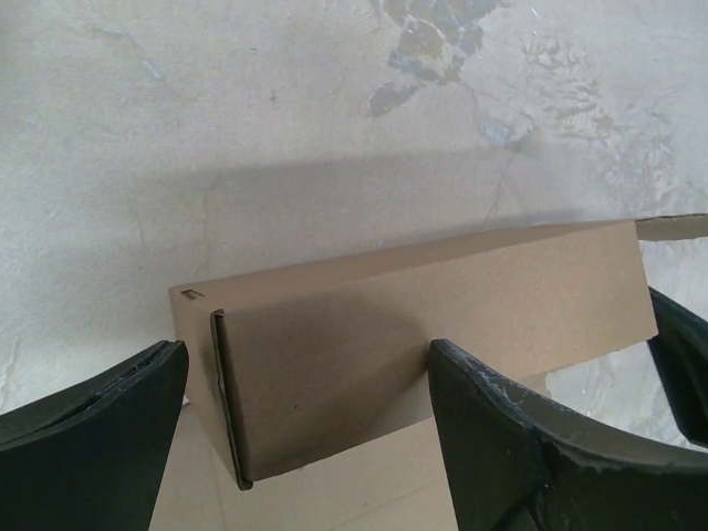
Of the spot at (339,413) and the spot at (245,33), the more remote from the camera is the spot at (245,33).
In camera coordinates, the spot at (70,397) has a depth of 9.0 cm.
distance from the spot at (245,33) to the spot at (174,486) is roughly 20.5 cm
